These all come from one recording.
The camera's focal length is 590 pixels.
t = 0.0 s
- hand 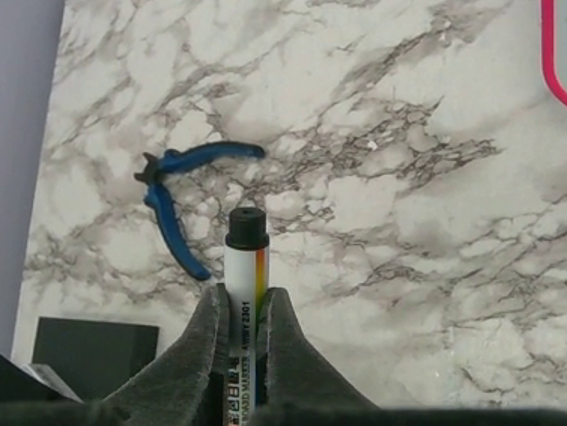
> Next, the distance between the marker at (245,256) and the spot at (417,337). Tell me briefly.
Roughly 25.5 cm.
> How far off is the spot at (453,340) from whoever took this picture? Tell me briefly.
Roughly 34.9 cm.
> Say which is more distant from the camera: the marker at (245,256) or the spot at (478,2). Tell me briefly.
The spot at (478,2) is farther.
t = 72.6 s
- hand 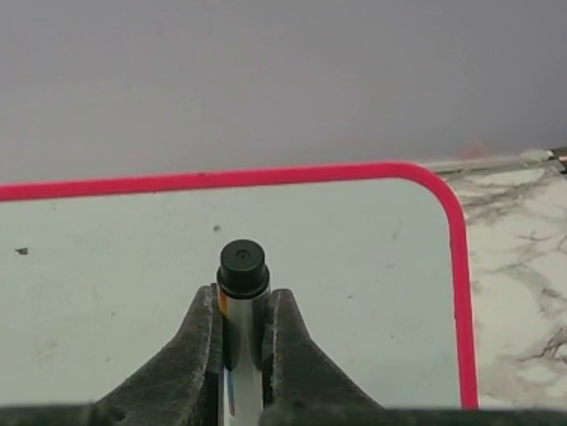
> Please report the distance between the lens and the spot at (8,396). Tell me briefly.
Roughly 20.4 cm.
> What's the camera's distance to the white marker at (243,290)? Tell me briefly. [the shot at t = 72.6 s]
11.9 cm.
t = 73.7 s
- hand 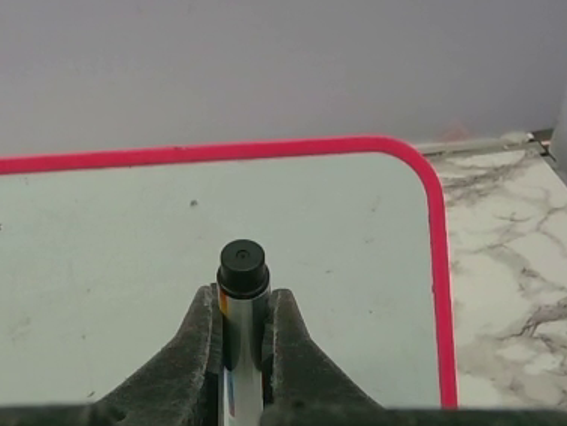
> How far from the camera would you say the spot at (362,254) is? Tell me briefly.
20.4 cm from the camera.
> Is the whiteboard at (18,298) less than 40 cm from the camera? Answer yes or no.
yes
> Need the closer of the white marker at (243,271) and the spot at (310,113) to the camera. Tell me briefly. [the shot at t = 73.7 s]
The white marker at (243,271), by the look of it.
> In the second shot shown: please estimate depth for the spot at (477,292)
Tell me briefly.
Around 48.4 cm.
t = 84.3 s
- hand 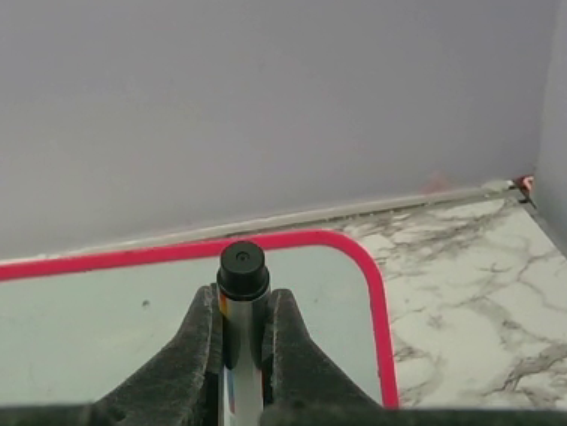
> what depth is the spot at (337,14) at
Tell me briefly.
About 55.4 cm.
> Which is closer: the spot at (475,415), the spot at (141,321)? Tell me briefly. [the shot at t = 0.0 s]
The spot at (475,415) is in front.
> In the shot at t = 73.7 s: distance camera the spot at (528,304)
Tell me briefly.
I'd estimate 45.5 cm.
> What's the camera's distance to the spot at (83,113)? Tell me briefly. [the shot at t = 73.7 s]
Approximately 59.4 cm.
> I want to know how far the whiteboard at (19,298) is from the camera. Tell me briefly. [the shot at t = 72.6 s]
It's about 20.8 cm away.
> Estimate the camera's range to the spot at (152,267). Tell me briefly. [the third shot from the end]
20.8 cm.
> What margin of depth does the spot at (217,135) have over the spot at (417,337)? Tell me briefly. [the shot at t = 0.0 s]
The spot at (217,135) sits 16.0 cm further back.
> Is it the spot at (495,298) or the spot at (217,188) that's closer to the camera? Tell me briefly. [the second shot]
The spot at (217,188) is nearer the lens.
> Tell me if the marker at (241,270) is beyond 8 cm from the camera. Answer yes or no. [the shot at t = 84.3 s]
yes
